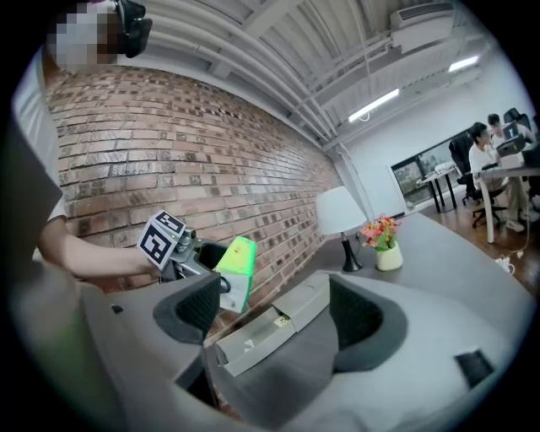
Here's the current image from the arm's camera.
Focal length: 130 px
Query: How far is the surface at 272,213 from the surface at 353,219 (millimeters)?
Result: about 439mm
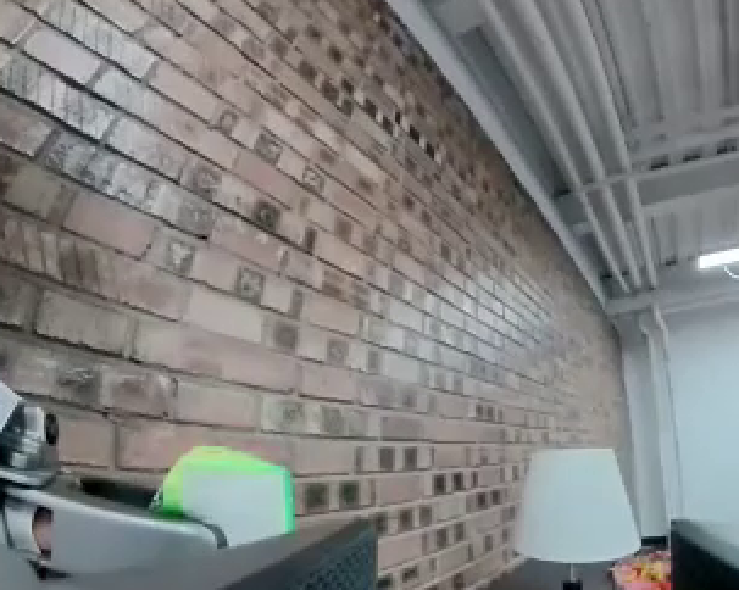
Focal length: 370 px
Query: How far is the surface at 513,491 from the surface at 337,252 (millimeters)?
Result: about 880mm
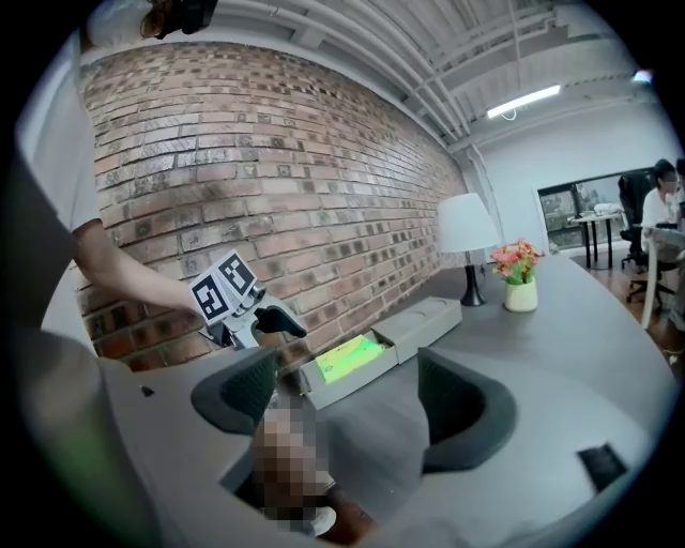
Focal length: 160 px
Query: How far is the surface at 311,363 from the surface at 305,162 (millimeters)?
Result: about 644mm
